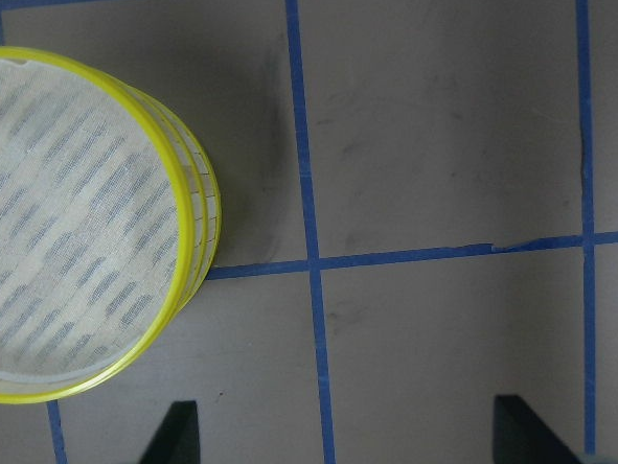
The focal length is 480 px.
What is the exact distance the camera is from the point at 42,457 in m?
0.437

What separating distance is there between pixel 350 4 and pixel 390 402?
1.119ft

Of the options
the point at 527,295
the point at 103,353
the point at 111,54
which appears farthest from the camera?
the point at 527,295

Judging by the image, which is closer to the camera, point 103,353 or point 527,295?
point 103,353

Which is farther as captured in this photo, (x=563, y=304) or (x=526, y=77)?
(x=563, y=304)

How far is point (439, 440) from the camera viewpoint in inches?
17.24

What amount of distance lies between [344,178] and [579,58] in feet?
0.710

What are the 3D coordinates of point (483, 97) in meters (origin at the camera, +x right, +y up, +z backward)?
(0.144, 0.111, -0.397)

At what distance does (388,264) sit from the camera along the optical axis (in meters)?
0.416

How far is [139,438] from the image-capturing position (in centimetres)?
43.6

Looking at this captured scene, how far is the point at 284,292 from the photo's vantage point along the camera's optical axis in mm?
418

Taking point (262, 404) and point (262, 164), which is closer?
point (262, 164)

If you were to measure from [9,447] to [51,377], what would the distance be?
0.180 m

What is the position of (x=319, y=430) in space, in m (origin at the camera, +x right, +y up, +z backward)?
(0.009, -0.178, -0.436)

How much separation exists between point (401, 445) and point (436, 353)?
9.2 centimetres

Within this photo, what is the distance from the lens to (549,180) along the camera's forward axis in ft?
1.334

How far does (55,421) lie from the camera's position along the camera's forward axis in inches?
17.03

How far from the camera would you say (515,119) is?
0.400 metres

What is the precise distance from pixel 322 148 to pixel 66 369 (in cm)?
25.0

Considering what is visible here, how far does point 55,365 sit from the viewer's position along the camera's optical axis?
1.072ft

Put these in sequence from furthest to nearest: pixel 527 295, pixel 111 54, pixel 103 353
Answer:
pixel 527 295 > pixel 111 54 > pixel 103 353

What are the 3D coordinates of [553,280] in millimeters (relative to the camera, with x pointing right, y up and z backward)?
(212, -42, -418)

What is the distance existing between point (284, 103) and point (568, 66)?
235 millimetres
